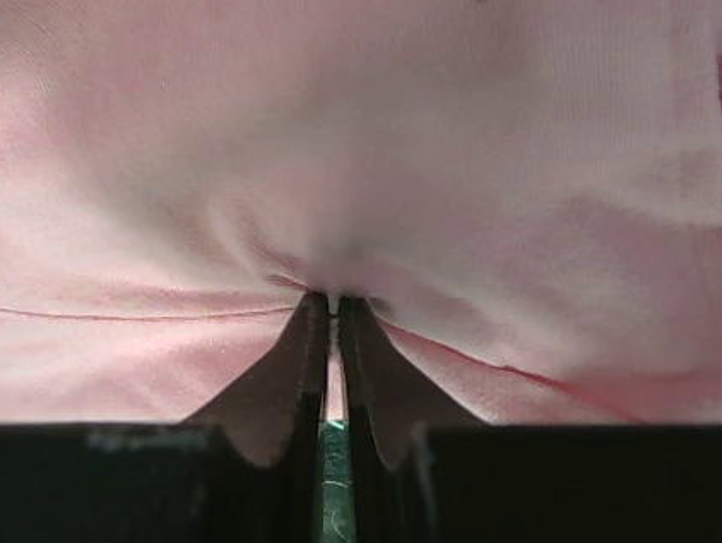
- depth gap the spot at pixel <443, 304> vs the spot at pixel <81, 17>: 4cm
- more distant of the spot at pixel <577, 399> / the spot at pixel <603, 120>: the spot at pixel <577, 399>
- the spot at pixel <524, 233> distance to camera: 12cm
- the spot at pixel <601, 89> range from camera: 10cm
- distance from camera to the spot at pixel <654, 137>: 11cm
